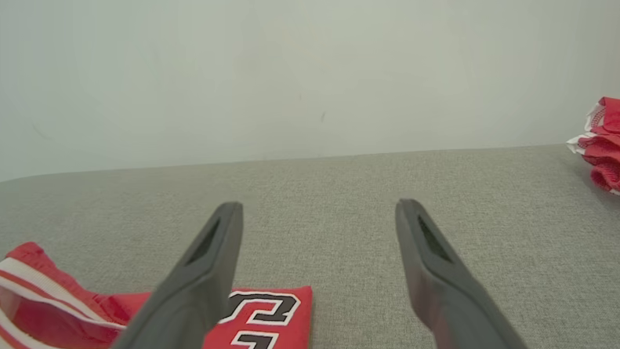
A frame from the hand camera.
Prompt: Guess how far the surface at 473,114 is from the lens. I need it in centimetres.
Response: 60.3

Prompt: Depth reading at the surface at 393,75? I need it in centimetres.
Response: 60.6

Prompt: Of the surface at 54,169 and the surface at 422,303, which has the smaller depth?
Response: surface at 422,303

